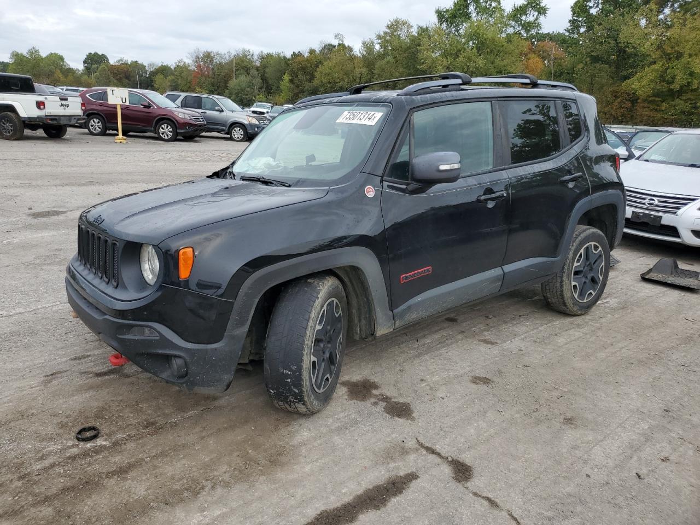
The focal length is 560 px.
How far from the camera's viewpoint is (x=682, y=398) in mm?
3547

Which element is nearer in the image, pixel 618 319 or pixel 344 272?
pixel 344 272

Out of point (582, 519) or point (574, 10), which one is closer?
point (582, 519)

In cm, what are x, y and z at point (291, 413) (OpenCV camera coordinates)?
(-34, 87, 323)

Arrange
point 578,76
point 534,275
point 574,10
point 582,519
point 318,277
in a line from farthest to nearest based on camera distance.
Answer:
point 574,10, point 578,76, point 534,275, point 318,277, point 582,519

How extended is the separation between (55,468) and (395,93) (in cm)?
288

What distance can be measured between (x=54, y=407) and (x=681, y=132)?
899 centimetres

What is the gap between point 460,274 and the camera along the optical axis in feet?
12.4

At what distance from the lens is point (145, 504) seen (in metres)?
2.47

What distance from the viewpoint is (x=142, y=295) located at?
2.77 metres

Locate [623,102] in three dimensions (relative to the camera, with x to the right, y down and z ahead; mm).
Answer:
(21118, -12342, 43219)

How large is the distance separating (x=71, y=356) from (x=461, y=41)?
5863 cm

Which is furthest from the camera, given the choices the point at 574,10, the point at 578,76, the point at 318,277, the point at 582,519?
the point at 574,10

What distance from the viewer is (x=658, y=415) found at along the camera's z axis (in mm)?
3350

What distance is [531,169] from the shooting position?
4.19 metres

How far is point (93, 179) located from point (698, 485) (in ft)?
36.4

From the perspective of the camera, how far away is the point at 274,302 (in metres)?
3.16

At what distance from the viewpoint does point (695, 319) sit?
4910mm

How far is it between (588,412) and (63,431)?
117 inches

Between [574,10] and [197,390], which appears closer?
[197,390]

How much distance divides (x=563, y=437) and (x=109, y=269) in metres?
2.63

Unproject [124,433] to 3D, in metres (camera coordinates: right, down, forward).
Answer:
(-1.20, 0.91, 2.97)

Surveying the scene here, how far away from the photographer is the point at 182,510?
8.03 ft
